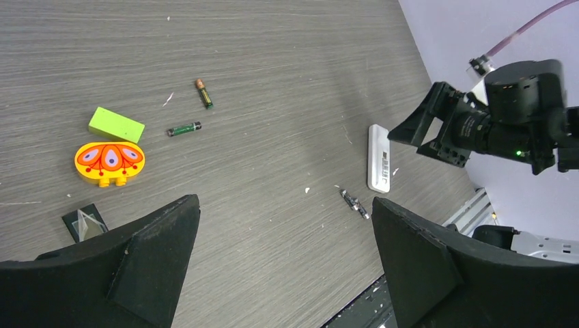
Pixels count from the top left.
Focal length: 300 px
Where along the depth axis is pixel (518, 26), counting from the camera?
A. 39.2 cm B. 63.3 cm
B.
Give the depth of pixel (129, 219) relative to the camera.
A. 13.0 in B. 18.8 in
A.
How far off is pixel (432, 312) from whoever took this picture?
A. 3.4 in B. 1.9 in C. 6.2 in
A.
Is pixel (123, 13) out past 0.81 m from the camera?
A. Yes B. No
B.
